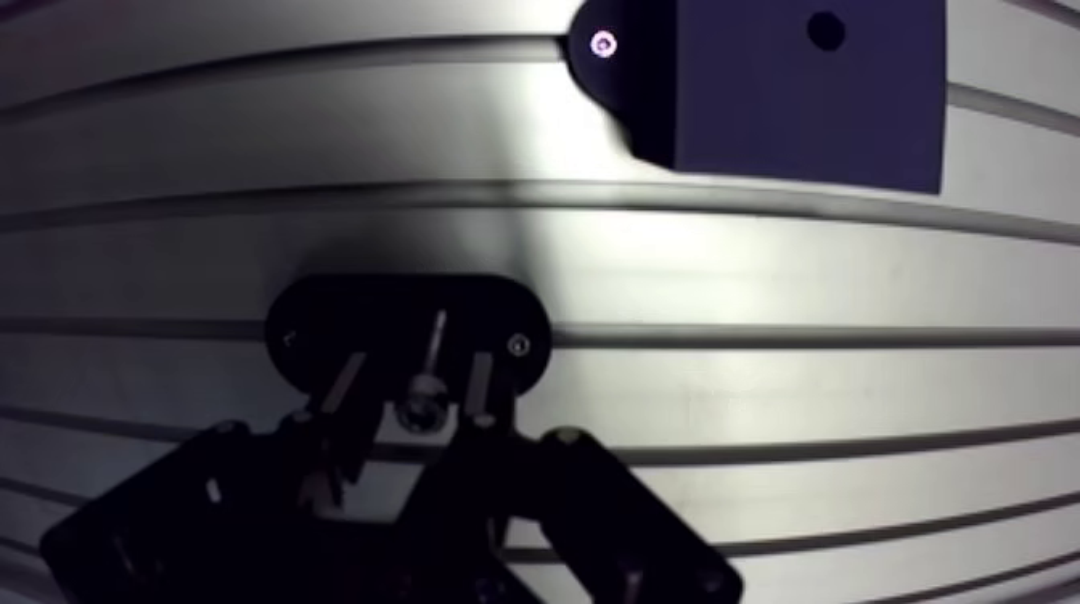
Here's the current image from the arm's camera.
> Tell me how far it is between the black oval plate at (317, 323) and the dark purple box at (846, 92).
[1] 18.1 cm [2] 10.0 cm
[1] 18.1 cm
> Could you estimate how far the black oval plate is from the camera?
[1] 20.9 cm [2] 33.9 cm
[1] 20.9 cm
